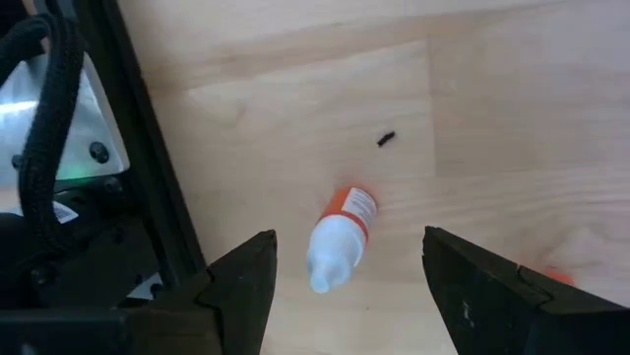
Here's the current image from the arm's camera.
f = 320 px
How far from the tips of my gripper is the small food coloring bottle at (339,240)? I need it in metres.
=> 0.003 metres
